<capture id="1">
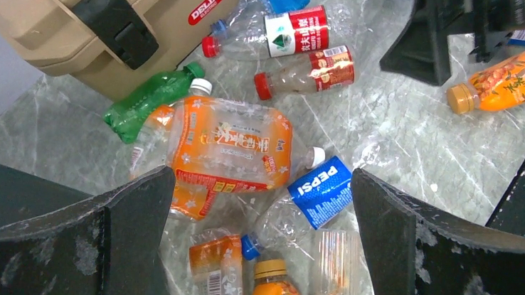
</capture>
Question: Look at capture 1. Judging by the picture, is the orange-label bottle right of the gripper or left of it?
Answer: right

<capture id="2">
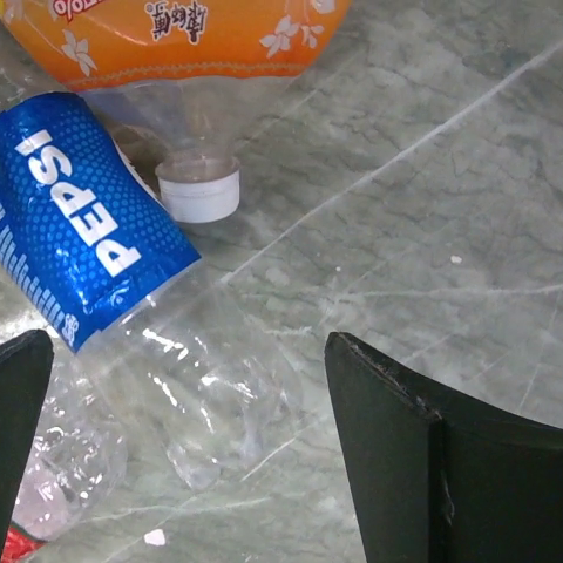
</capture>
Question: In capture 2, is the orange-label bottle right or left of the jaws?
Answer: left

